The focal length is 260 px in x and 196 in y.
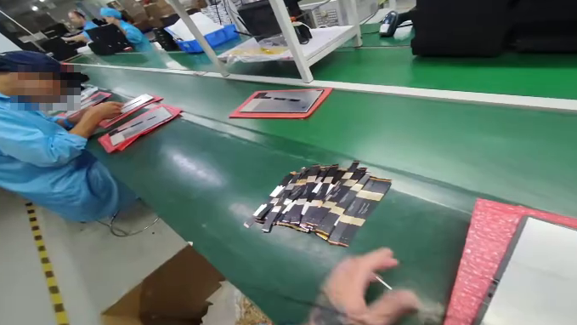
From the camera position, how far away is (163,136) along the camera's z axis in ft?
2.808

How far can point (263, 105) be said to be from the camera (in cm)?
81.2

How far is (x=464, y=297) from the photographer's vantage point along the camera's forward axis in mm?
277

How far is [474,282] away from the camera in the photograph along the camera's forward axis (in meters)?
0.281

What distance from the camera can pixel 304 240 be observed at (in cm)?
41.7

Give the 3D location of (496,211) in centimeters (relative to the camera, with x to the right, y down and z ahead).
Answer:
(25.5, 7.9, 32.7)

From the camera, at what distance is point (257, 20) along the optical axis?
3.118 ft

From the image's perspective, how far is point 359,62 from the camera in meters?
1.009

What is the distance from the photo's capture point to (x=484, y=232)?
31.5 cm

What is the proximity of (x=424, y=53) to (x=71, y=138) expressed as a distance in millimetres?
1285

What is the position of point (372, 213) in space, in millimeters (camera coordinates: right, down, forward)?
(131, 104, 416)

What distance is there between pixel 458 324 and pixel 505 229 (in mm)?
144

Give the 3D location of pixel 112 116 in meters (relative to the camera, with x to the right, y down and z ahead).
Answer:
(-0.752, -0.263, 1.121)

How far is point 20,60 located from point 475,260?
4.712ft

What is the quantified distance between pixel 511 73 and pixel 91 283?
186.9 centimetres

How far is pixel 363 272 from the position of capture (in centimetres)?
27.2
